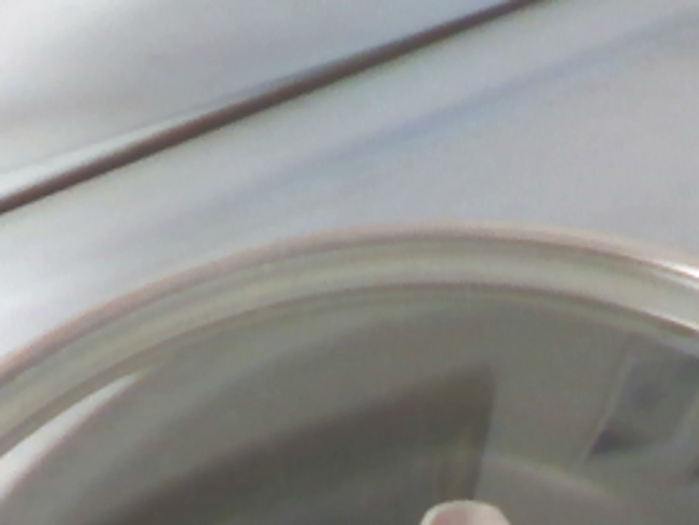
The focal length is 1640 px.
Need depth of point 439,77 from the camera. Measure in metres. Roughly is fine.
0.32
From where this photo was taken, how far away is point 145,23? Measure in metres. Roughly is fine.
0.26
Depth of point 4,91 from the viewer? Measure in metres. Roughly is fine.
0.26
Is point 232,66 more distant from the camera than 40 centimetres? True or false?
False.
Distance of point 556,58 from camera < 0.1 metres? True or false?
False.
